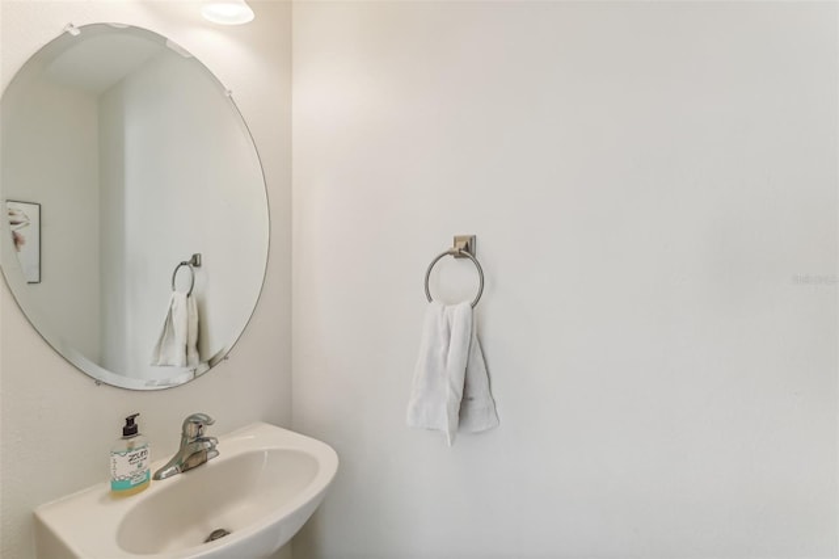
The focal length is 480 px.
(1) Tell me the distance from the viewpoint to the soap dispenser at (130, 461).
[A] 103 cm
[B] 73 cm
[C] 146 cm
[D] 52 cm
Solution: A
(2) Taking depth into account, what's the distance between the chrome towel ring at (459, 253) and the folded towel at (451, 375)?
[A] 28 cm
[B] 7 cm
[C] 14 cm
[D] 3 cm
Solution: A
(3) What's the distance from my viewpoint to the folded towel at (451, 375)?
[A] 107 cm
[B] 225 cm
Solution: A
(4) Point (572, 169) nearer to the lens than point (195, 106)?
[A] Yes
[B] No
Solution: A
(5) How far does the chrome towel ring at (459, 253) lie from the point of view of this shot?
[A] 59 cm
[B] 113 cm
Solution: B
